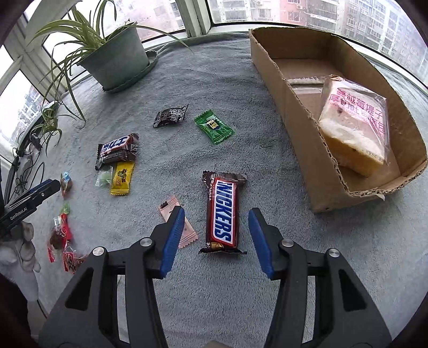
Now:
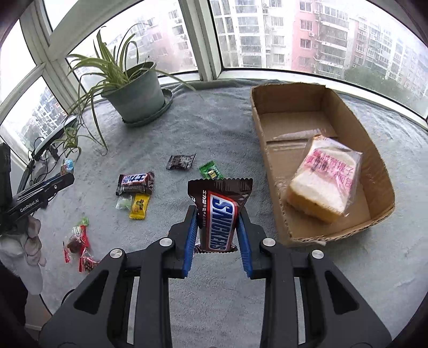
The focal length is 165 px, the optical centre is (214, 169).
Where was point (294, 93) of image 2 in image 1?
[298, 38]
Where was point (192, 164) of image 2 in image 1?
[185, 116]
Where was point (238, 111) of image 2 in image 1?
[235, 60]
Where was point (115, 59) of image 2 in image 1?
[91, 24]
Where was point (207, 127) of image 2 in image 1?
[199, 78]
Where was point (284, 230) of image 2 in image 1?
[332, 181]
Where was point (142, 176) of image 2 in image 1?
[123, 139]
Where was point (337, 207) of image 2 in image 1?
[378, 153]
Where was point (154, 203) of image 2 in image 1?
[140, 170]
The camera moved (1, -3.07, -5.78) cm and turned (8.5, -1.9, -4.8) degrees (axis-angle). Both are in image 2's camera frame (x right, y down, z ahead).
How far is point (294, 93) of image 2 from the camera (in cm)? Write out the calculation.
Match in image 1: (298, 38)
Lens distortion: too large to triangulate
Depth ≈ 26.3 cm
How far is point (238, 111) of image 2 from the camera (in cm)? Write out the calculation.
Match in image 1: (235, 60)
Lens distortion: too large to triangulate
Depth ≈ 32.2 cm
